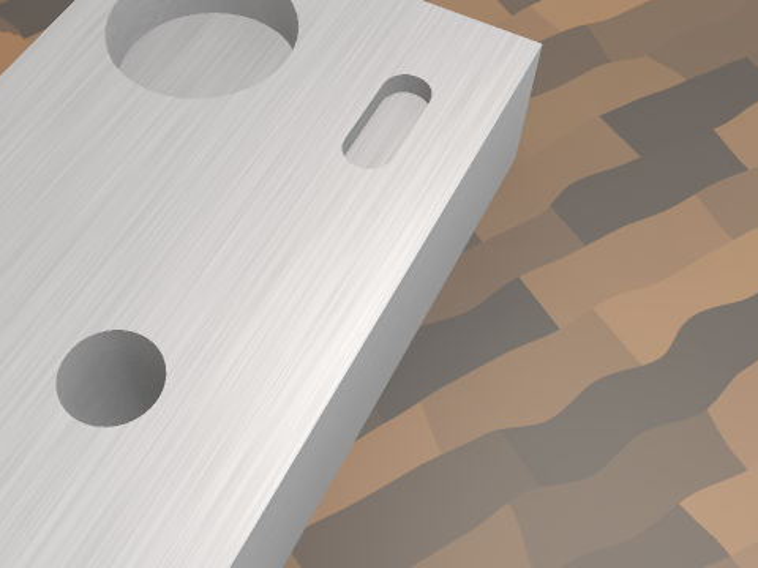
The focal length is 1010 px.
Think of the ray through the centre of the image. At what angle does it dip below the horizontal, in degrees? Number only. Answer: 57
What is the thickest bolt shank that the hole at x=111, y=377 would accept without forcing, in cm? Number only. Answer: 2
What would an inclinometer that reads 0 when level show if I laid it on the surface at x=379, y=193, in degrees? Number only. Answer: 0
